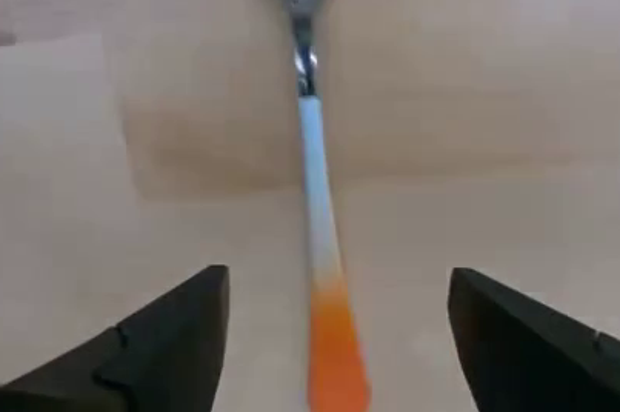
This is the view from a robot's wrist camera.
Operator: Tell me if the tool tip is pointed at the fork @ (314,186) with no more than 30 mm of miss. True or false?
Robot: True.
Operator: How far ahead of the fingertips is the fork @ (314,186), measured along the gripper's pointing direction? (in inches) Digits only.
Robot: 1.3
